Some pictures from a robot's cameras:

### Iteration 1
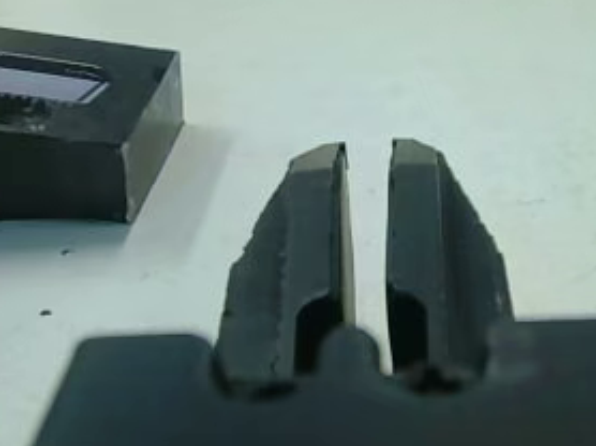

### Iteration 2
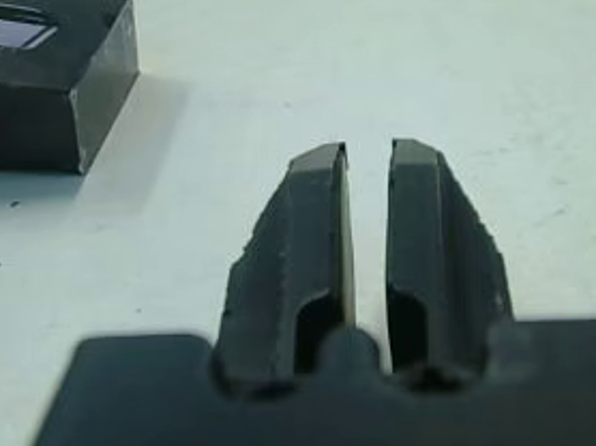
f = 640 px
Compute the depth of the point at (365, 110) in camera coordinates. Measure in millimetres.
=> 179mm or so.
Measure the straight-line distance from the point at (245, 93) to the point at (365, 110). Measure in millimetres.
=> Just about 38mm.
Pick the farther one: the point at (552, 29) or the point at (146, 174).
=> Farther: the point at (552, 29)
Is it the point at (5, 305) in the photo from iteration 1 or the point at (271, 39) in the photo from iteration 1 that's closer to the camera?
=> The point at (5, 305) in the photo from iteration 1 is the nearer one.
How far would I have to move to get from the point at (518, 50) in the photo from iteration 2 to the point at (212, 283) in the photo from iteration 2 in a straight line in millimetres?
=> Approximately 125mm.
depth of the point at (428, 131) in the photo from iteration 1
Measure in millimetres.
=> 191mm, roughly.
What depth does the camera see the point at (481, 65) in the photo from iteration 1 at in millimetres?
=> 220mm.
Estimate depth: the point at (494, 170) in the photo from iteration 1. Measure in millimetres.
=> Roughly 172mm.
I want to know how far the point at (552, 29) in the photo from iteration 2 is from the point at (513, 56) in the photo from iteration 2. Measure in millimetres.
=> Close to 24mm.
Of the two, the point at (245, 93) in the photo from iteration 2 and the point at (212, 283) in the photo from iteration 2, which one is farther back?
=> The point at (245, 93) in the photo from iteration 2 is the farther one.
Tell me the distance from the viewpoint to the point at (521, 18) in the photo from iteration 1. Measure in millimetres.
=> Depth: 247mm.
